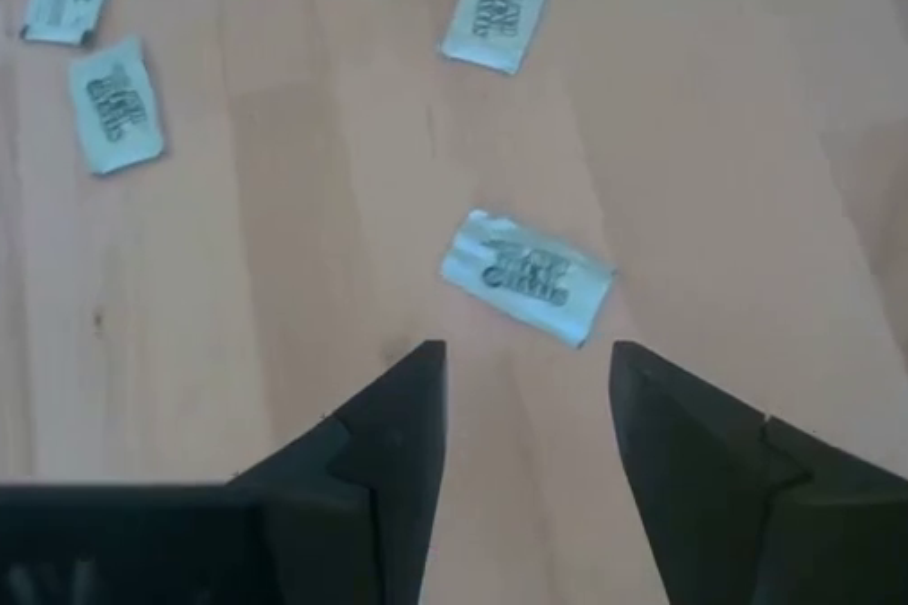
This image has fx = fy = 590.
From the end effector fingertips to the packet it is 5 inches.
